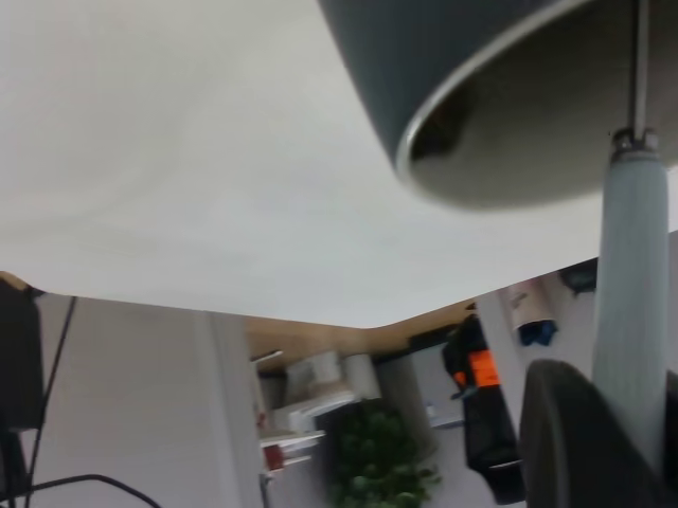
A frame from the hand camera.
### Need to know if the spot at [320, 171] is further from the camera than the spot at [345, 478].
Nope

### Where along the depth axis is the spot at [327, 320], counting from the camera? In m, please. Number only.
0.60

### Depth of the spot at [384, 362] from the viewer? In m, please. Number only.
5.41

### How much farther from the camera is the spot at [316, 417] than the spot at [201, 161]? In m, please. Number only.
4.90

